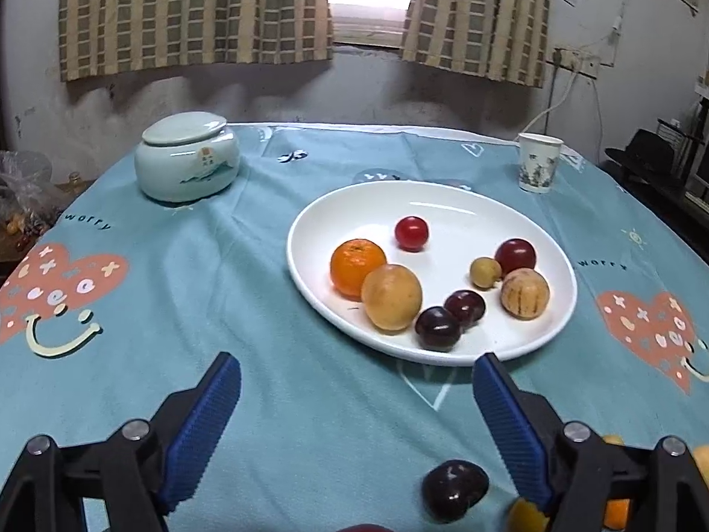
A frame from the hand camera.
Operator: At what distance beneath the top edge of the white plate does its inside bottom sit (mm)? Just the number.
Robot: 30
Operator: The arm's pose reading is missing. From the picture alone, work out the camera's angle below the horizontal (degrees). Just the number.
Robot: 38
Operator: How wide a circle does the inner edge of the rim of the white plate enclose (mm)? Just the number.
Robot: 242
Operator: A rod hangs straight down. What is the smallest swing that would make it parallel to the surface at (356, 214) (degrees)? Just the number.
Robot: 60
